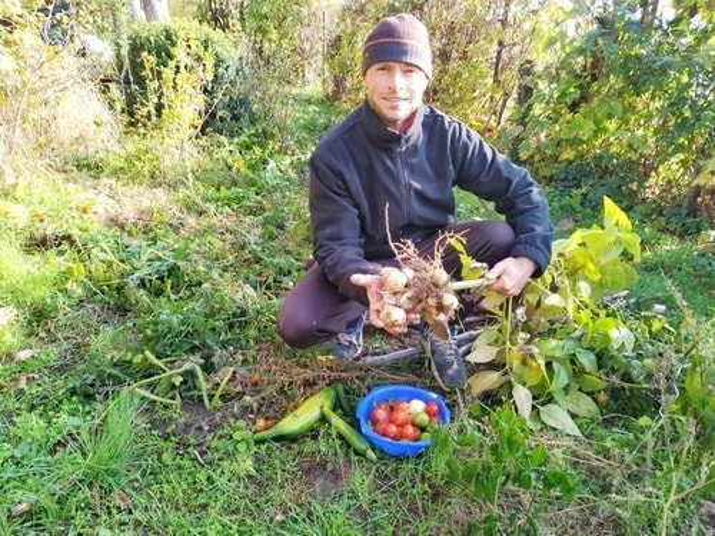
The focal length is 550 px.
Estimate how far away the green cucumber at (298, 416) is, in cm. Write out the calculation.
Opposite edges: (258, 441), (334, 388)
Actual size ≈ 33.5 cm
Size in the image = √((334 − 258)² + (441 − 388)²) = 93 px
Depth = focal length × actual size ÷ size in the image = 550 × 33.5 ÷ 93 = 198.1 cm
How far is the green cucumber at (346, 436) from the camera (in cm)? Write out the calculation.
Opposite edges: (321, 406), (375, 460)
Actual size ≈ 27.0 cm
Size in the image = √((375 − 321)² + (460 − 406)²) = 76 px
Depth = focal length × actual size ÷ size in the image = 550 × 27.0 ÷ 76 = 195.4 cm
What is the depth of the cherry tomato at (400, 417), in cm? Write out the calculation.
Opposite edges: (389, 417), (412, 417)
Actual size ≈ 8.0 cm
Size in the image = 412 − 389 = 23 px
Depth = focal length × actual size ÷ size in the image = 550 × 8.0 ÷ 23 = 191.3 cm
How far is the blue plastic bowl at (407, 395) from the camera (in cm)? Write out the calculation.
Opposite edges: (355, 420), (450, 420)
Actual size ≈ 34.8 cm
Size in the image = 450 − 355 = 95 px
Depth = focal length × actual size ÷ size in the image = 550 × 34.8 ÷ 95 = 201.5 cm
